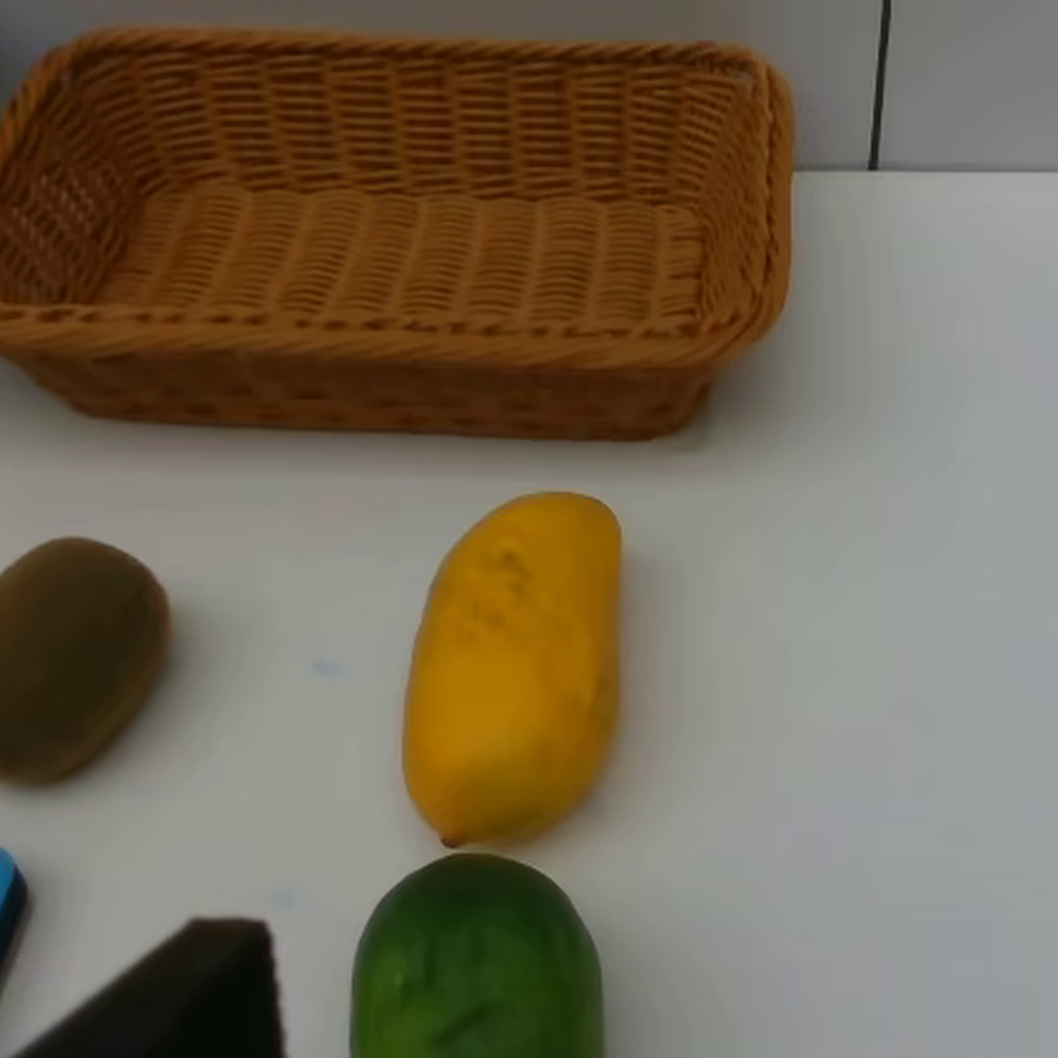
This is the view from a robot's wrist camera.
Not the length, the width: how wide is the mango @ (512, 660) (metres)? 0.06
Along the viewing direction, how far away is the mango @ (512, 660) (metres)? 0.41
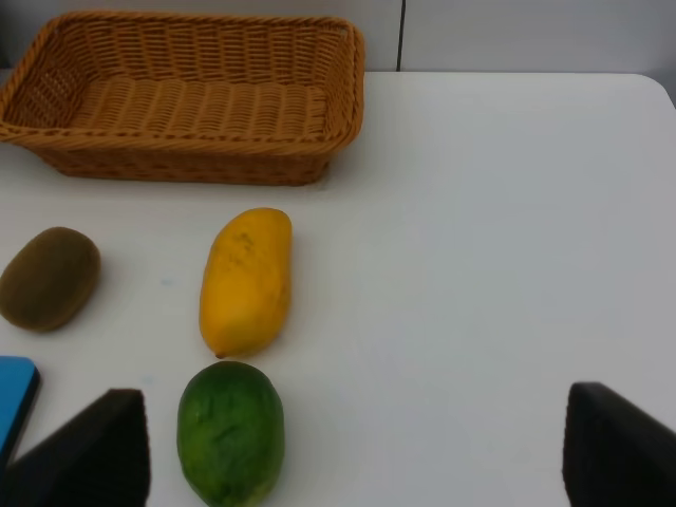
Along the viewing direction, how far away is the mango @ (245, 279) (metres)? 0.41
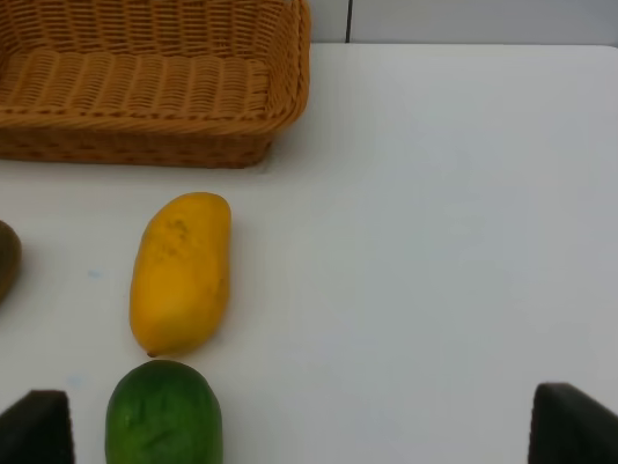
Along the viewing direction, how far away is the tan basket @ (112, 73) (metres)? 0.60
